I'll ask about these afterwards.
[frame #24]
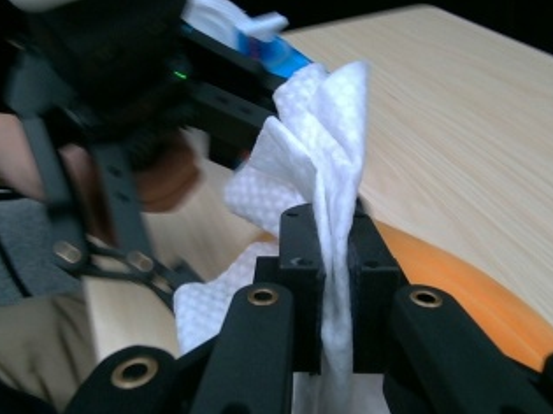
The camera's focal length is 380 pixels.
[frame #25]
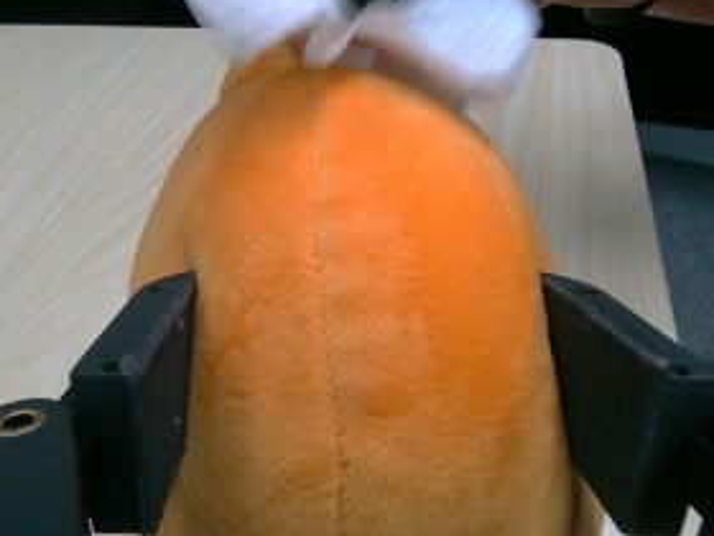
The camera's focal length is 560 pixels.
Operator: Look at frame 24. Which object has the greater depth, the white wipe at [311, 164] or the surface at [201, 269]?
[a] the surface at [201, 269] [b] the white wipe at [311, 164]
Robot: a
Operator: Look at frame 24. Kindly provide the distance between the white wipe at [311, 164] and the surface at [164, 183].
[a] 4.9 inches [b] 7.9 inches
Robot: a
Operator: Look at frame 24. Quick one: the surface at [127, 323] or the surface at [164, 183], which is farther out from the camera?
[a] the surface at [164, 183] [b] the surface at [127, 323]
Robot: b
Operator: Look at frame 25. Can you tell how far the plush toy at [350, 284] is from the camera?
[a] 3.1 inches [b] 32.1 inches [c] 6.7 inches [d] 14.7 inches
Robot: a
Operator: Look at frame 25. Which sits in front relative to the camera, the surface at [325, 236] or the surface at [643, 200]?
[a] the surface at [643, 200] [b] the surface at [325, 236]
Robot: b
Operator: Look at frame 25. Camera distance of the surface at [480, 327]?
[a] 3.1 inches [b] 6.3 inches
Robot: a
